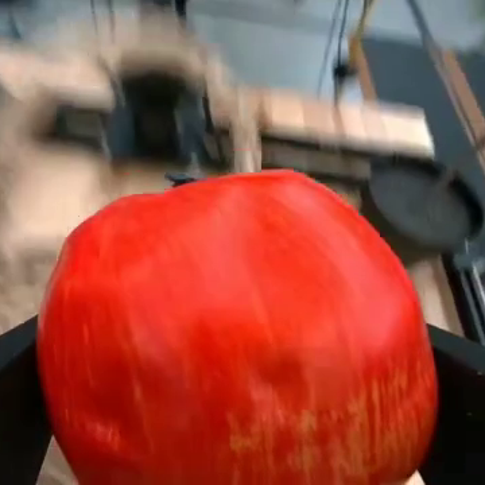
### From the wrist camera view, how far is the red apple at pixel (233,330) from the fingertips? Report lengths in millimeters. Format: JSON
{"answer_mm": 41}

